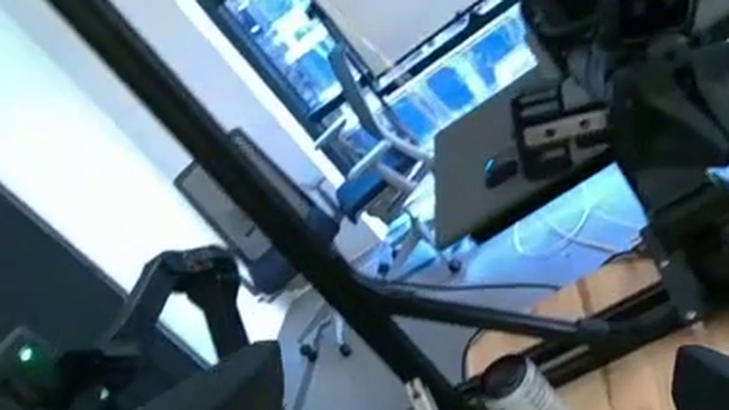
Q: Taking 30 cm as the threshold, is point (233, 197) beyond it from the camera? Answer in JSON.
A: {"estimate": true}
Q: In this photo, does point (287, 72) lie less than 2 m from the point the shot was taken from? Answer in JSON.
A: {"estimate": false}
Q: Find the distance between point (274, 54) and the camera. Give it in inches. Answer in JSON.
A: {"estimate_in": 148.4}
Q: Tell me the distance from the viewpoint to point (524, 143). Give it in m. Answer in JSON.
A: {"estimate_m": 0.360}
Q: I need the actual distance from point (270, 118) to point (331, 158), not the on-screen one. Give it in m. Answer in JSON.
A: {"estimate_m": 0.419}
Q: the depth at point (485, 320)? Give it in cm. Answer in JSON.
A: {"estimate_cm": 69.2}
